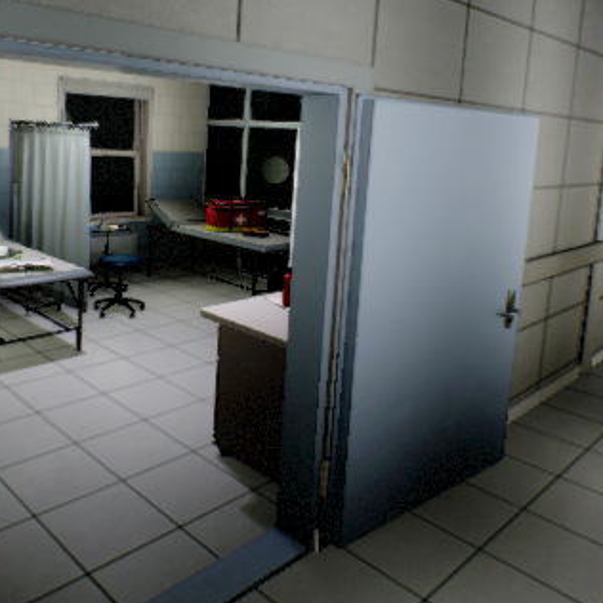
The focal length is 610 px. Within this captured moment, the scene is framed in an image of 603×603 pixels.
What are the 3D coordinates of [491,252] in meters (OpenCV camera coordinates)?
(0.99, -0.29, 3.42)

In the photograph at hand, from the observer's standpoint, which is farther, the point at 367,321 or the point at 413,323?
the point at 413,323

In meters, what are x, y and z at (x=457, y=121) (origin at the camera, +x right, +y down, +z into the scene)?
(0.73, -0.88, 2.94)

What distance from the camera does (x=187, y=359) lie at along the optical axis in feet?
16.8

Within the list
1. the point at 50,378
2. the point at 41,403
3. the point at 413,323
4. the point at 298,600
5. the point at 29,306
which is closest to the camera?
the point at 298,600

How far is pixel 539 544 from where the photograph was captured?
3.31 meters

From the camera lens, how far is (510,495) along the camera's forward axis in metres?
3.71

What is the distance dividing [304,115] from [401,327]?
1.09 meters

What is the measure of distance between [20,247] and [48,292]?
1.96 feet

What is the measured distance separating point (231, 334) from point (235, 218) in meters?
3.73

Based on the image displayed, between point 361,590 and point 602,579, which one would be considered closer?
point 361,590

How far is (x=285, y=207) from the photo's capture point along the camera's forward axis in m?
7.56

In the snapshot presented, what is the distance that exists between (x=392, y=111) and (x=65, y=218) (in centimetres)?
387

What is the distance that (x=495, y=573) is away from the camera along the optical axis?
307cm

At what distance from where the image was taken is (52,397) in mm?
4205

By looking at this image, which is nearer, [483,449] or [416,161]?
[416,161]

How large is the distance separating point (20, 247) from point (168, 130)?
3.07 meters

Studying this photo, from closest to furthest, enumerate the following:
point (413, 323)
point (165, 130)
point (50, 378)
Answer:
1. point (413, 323)
2. point (50, 378)
3. point (165, 130)

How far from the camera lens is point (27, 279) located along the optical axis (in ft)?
14.5

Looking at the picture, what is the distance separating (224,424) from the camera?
3.66 metres

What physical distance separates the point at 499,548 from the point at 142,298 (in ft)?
15.0

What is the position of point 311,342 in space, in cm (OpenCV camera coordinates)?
(3, 16, 279)

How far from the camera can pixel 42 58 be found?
1.53 meters
